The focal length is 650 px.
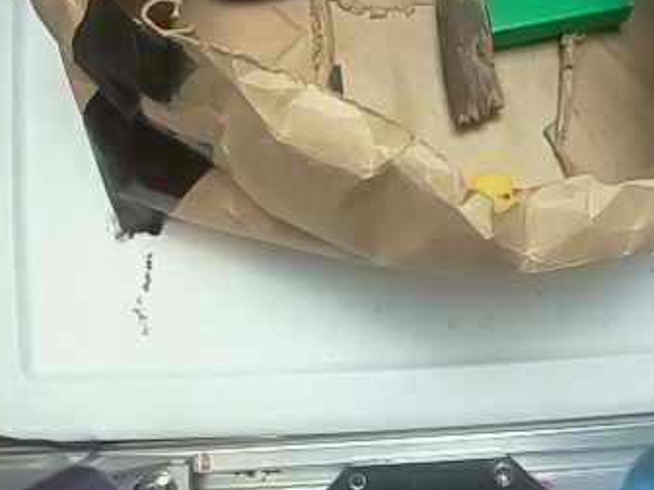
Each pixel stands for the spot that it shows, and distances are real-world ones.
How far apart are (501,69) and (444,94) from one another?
0.087ft

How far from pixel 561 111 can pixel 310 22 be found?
11.0cm

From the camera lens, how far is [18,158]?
0.267 m

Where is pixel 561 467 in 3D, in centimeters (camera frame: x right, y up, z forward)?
(9.4, -8.9, 24.7)

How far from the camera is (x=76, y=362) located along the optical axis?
25.9 centimetres

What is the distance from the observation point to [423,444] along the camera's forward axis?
0.250m

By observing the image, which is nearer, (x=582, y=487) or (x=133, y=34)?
(x=133, y=34)

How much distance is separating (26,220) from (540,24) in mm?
224

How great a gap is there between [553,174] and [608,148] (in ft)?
0.084

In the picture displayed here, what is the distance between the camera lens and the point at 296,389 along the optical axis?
0.252 metres

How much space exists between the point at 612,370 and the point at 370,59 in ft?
0.526

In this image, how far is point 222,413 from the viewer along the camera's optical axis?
0.253m

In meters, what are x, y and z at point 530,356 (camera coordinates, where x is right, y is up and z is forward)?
(0.081, -0.044, 0.250)

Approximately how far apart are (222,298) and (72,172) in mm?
81

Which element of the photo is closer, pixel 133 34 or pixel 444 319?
pixel 133 34

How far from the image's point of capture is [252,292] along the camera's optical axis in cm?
25.7

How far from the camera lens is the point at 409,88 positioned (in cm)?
26.8

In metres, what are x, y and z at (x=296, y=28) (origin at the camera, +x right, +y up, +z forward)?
(-0.013, 0.089, 0.268)

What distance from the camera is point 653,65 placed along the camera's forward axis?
26.6 cm

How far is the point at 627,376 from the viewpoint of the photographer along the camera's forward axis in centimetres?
24.8
